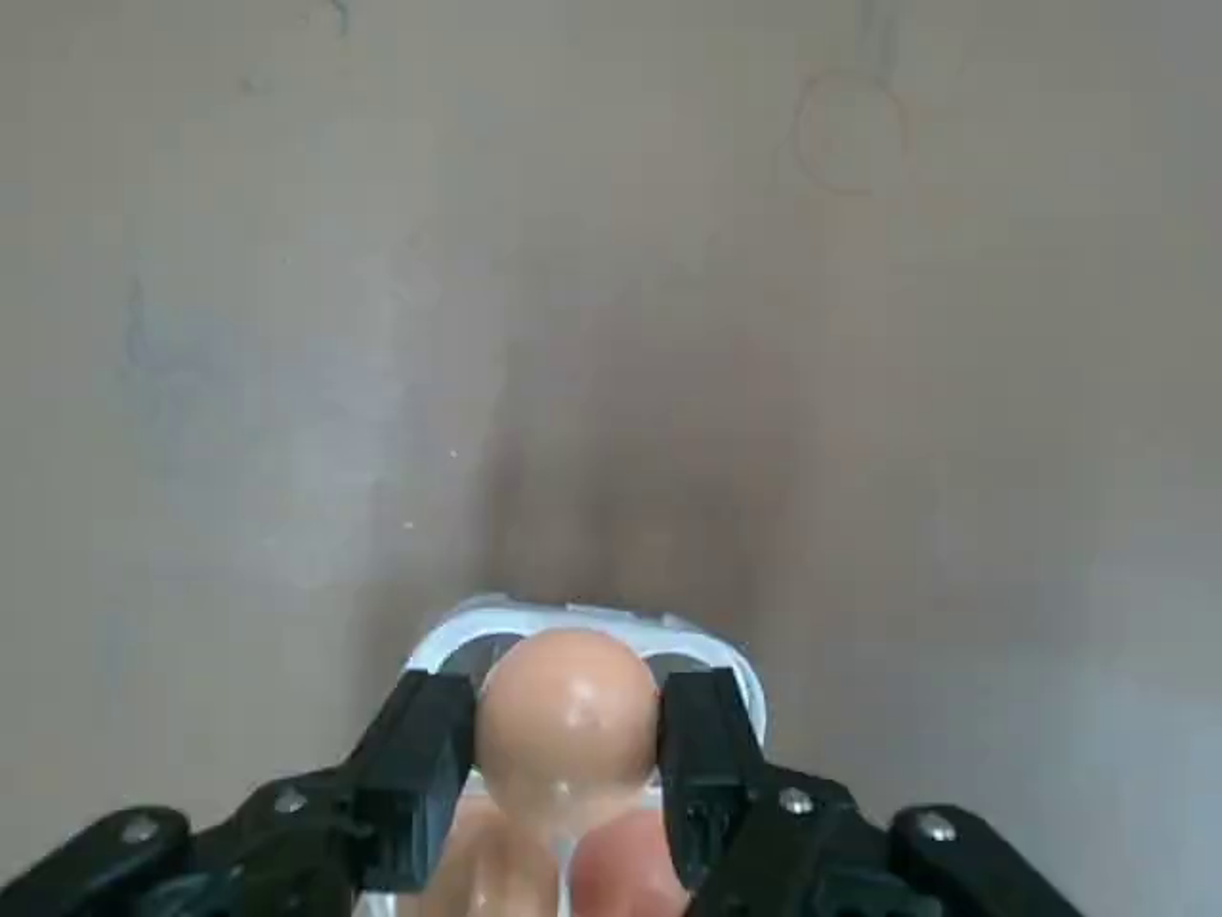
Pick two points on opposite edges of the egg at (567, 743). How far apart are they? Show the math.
Actual span ~ 3.4 cm
Endpoints: (567, 629), (567, 830)
Span in pixels = 830 - 629 = 201 px
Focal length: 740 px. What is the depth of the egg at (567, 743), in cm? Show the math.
Depth = focal length * actual span / span in pixels = 740 * 3.4 / 201 = 12.5 cm
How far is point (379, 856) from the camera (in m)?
0.099
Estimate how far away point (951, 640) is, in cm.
25.6
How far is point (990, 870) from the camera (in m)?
0.083
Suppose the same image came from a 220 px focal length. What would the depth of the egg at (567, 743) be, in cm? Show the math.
Depth = focal length * actual span / span in pixels = 220 * 3.4 / 201 = 3.7 cm
